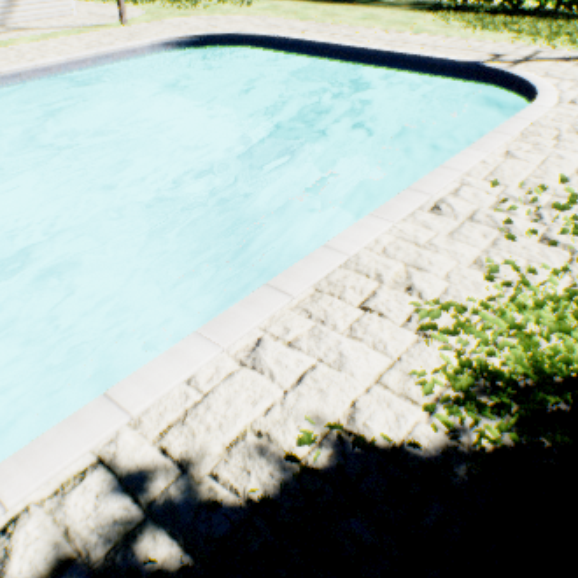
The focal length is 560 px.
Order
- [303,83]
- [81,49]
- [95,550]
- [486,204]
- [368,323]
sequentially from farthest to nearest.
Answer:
[303,83] > [81,49] > [486,204] > [368,323] > [95,550]

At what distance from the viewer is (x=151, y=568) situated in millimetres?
2904

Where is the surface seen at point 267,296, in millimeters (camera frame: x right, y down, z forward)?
(-191, 45, 4686)

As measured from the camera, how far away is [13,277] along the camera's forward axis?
372 inches

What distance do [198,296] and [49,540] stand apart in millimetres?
6346

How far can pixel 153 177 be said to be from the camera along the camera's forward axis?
44.5ft

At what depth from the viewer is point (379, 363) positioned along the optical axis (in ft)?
13.5

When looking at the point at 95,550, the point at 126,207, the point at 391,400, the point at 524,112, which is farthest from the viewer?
the point at 126,207

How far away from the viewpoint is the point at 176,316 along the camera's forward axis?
345 inches

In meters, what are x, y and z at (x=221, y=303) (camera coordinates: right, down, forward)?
(-1.11, 0.20, 9.09)

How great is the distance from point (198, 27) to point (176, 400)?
14.9 m

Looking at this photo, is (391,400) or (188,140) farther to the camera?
(188,140)

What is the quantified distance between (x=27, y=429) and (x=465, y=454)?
17.3 ft

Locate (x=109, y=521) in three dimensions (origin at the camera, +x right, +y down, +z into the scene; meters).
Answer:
(-0.96, 1.22, 3.10)

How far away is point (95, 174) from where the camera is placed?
13.6 m

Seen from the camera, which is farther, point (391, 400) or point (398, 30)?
point (398, 30)

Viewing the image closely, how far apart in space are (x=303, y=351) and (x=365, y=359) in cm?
44

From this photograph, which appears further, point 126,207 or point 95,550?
point 126,207

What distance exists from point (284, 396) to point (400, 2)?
65.3 ft

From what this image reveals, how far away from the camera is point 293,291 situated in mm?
4753

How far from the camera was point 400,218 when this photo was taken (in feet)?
19.2

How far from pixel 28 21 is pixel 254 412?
18275mm

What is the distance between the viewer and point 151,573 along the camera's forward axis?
111 inches
